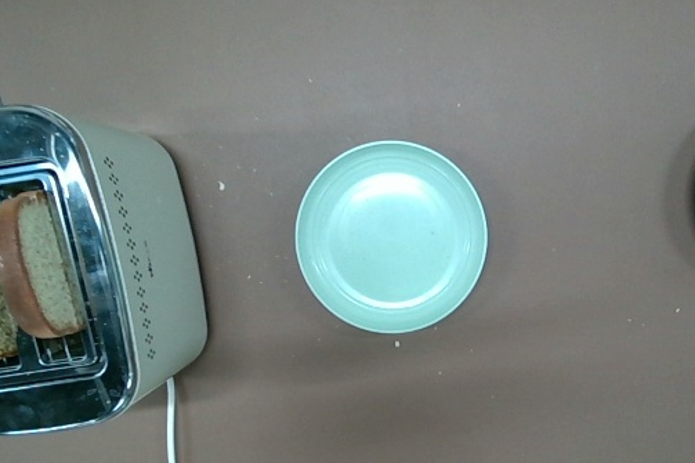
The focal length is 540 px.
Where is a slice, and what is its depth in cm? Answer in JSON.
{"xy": [37, 281], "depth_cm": 36.4}
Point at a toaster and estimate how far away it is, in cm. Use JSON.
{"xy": [109, 180], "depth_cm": 41.8}
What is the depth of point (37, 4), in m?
0.540
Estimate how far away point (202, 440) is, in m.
0.612
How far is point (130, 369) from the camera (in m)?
0.421
